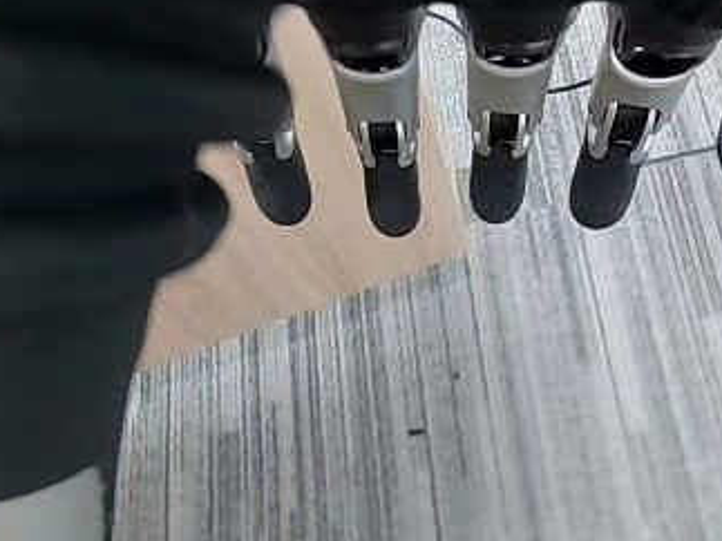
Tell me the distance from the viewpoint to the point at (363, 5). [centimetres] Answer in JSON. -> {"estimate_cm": 7.9}
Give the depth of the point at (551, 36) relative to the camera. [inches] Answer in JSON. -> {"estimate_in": 3.8}
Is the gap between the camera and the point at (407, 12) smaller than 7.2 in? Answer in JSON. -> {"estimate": true}
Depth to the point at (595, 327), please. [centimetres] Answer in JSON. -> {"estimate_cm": 68.1}
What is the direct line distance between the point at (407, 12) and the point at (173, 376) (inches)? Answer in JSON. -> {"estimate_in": 29.1}
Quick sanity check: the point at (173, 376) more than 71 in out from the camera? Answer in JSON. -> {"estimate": false}
